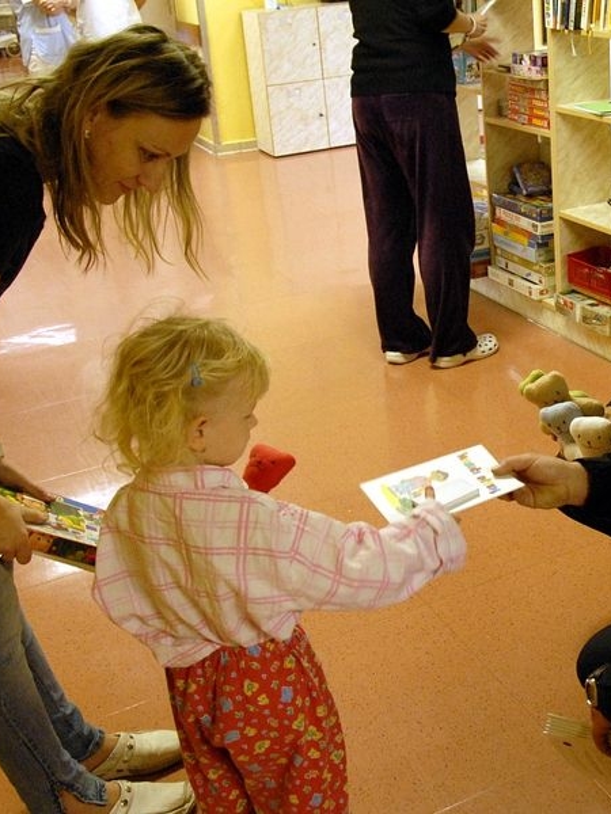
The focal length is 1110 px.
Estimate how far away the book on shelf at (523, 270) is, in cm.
485.4
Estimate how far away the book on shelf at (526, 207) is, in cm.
475.4
